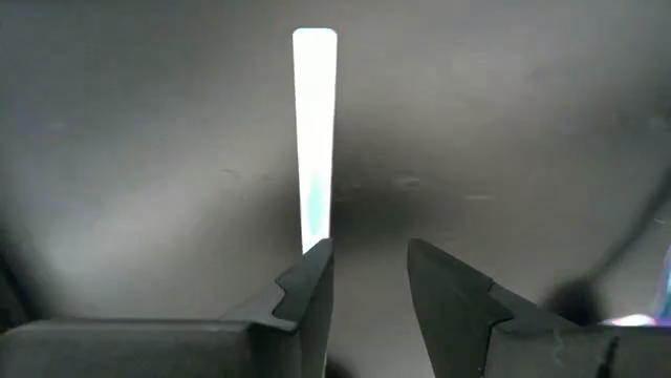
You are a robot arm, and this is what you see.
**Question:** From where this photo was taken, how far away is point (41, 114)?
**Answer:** 140 mm

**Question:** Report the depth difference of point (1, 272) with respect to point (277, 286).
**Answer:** 76 mm

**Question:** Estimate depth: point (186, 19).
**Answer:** 137 mm

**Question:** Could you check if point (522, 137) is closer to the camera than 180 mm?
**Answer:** Yep

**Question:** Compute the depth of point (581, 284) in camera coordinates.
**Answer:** 153 mm

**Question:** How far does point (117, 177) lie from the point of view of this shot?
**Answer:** 143 mm

